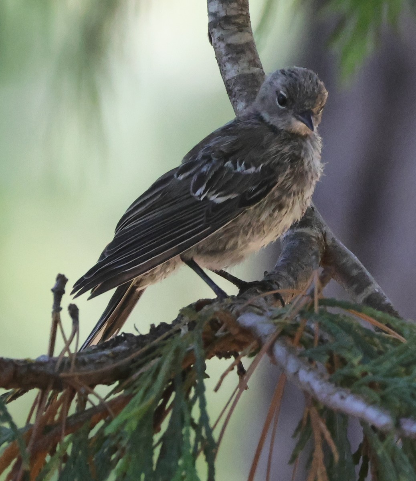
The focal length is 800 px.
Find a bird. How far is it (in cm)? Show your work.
Pixel: (217, 197)
Endpoints: (82, 346), (327, 95)
Span in the image = √((327 − 82)² + (346 − 95)²) = 351 px
True span ≈ 12.0 cm
Depth = focal length × true span / span in the image = 800 × 12.0 / 351 = 27.4 cm
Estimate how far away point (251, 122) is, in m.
0.298
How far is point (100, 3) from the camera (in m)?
0.308
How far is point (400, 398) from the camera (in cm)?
15.9
